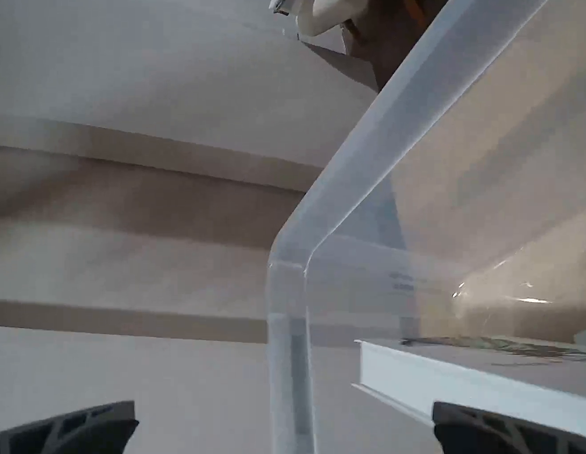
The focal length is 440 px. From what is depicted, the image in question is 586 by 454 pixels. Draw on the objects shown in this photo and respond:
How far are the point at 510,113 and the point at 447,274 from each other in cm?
24.3

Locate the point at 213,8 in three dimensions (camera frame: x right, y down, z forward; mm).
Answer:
(-467, -1302, 2603)

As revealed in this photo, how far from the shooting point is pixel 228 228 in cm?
178.3

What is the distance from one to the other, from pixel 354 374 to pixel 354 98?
1991 mm

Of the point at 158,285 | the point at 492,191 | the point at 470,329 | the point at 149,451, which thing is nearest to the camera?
the point at 492,191

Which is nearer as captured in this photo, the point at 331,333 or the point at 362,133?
the point at 362,133

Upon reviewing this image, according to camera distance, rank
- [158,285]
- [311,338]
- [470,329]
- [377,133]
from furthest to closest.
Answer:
[158,285], [470,329], [311,338], [377,133]

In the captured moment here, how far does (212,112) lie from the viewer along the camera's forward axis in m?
1.826

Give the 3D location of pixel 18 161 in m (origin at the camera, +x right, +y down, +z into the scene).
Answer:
(-1.059, -0.270, 1.611)

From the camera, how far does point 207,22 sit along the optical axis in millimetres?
2154

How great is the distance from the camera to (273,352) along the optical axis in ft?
1.352

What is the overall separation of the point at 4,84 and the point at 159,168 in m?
0.659

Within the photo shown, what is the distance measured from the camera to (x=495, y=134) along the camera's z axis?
0.954 feet

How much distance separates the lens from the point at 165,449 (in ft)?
3.591

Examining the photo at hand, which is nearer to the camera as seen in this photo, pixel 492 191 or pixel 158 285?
pixel 492 191

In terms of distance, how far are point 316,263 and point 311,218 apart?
70mm

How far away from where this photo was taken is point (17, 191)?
1.547 m

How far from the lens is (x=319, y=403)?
15.52 inches

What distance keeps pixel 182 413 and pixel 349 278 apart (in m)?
0.920

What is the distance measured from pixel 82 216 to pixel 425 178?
153.0cm

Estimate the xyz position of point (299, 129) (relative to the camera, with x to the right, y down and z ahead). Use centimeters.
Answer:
(2.7, -43.5, 195.4)

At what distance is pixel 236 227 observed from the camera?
5.904ft
